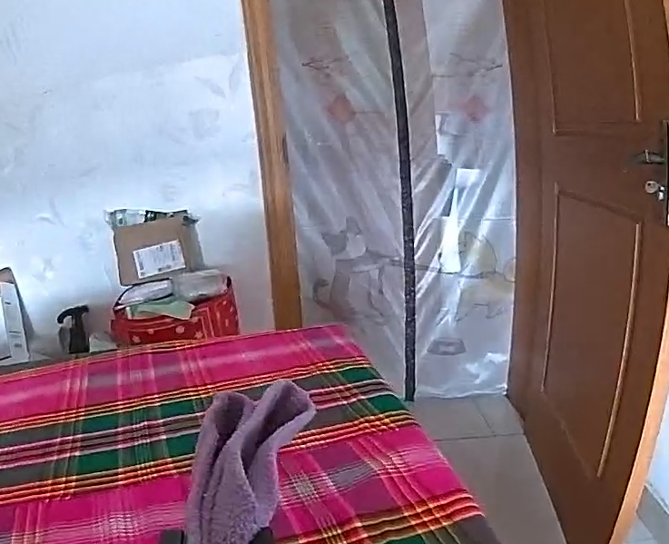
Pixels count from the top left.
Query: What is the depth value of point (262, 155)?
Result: Its depth is about 152cm.
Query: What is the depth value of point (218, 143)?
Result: Its depth is about 150cm.
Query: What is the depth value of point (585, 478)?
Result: Its depth is about 119cm.
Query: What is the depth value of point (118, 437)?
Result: Its depth is about 47cm.
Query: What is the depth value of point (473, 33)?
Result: Its depth is about 177cm.
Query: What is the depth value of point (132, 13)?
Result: Its depth is about 139cm.
